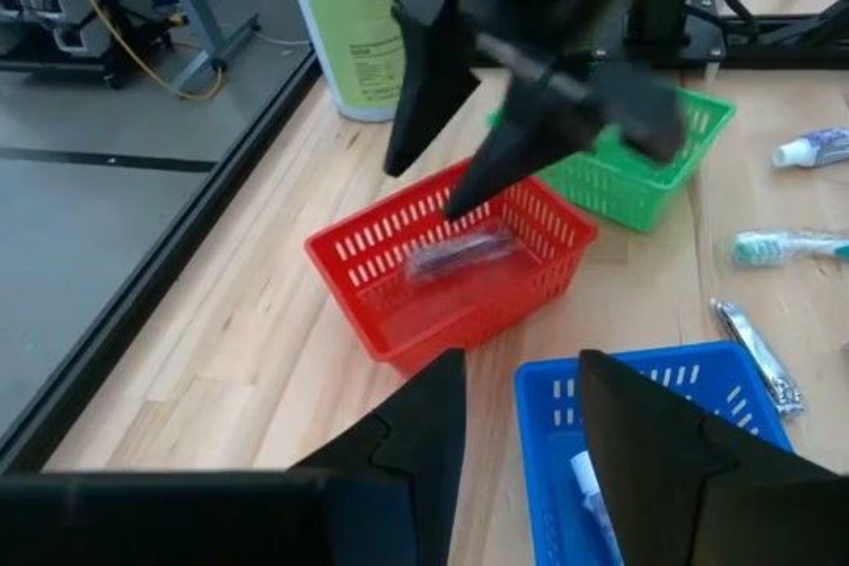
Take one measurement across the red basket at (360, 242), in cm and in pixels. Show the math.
Actual size ≈ 11.5 cm
Edges: (421, 182), (499, 332)
Size in the image = sqrt((499 - 421)^2 + (332 - 182)^2) = 169 px
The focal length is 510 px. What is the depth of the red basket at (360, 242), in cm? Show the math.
Distance from the camera = focal length * actual size / size in the image = 510 * 11.5 / 169 = 34.7 cm
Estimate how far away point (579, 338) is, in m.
0.323
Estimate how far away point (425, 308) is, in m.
0.347
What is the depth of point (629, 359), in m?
0.249
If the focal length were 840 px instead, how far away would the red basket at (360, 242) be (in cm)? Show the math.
Distance from the camera = focal length * actual size / size in the image = 840 * 11.5 / 169 = 57.2 cm
